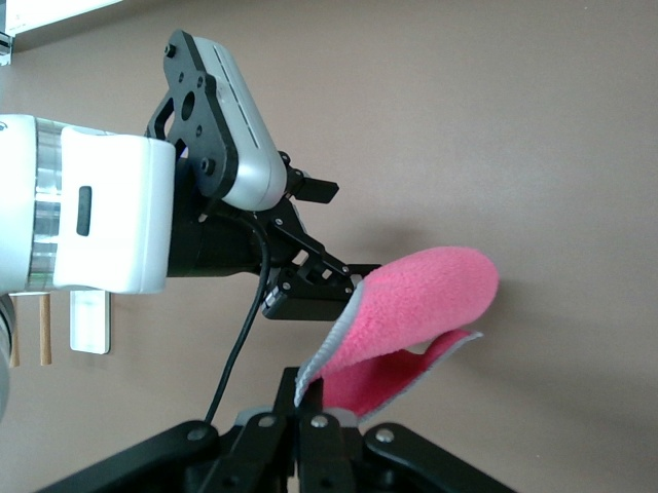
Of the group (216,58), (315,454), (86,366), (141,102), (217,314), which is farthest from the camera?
(86,366)

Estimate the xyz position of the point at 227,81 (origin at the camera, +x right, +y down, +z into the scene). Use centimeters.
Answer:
(-6.4, -10.2, 24.3)

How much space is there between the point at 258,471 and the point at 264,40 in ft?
2.082

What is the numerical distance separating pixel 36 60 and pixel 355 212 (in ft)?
2.830

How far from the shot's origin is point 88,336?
30.27 inches

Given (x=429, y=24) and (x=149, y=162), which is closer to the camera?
(x=149, y=162)

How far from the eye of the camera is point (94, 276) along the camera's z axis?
19.8cm

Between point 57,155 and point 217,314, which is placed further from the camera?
point 217,314

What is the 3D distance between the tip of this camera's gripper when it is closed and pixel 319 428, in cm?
5.1

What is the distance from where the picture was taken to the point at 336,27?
0.546 meters

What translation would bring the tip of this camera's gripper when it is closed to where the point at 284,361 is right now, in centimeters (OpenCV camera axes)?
(-5.7, 10.3, 40.9)

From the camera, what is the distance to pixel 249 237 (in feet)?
0.900

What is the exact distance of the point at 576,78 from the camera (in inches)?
16.45

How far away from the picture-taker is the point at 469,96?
1.529 feet

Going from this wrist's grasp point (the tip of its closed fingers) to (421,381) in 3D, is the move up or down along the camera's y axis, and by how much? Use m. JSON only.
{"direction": "down", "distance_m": 0.103}

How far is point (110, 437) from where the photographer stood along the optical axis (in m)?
0.741

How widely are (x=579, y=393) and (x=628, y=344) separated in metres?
0.070

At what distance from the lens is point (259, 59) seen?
604 mm

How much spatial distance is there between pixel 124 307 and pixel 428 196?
58.2 centimetres

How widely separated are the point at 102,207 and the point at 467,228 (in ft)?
1.250

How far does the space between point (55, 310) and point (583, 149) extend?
3.183 ft

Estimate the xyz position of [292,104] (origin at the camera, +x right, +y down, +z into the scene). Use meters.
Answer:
(-0.057, -0.209, 0.575)

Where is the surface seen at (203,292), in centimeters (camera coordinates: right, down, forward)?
(-20.8, 7.1, 64.4)

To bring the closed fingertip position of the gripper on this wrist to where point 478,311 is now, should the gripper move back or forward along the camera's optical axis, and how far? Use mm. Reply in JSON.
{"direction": "forward", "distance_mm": 51}

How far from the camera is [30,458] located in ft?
2.818

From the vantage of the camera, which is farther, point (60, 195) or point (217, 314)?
point (217, 314)

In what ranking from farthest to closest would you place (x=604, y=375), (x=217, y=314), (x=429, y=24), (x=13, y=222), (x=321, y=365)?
(x=217, y=314), (x=429, y=24), (x=604, y=375), (x=13, y=222), (x=321, y=365)
